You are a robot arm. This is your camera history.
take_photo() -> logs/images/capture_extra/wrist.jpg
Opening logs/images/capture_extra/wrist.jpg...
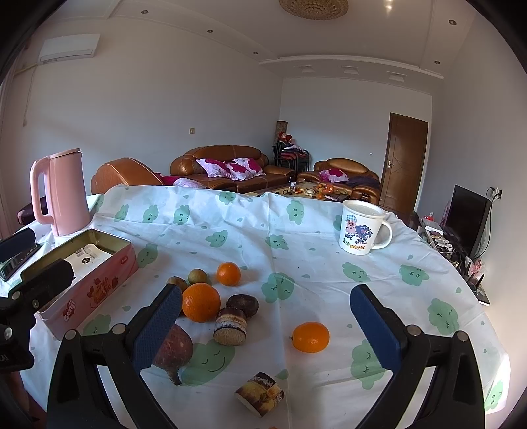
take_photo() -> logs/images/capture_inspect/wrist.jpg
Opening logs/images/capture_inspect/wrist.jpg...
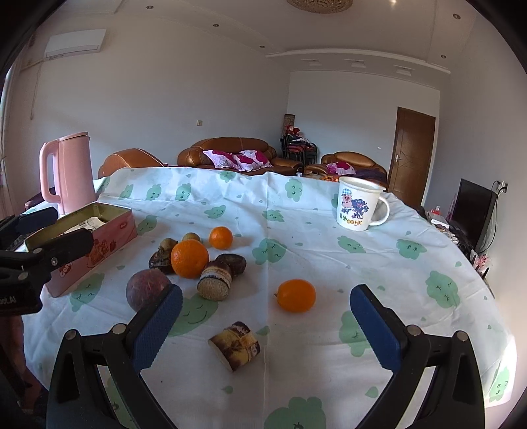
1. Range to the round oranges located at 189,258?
0.21 meters
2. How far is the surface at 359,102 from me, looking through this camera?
3.42 meters
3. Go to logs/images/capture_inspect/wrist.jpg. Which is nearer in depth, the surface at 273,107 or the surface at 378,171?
The surface at 378,171
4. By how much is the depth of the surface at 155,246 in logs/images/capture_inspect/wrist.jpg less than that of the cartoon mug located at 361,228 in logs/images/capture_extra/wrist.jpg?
0.09 meters
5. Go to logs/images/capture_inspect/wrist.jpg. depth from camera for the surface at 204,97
2.59 meters
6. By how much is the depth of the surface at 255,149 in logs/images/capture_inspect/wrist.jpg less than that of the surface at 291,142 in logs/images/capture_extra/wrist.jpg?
1.00 meters
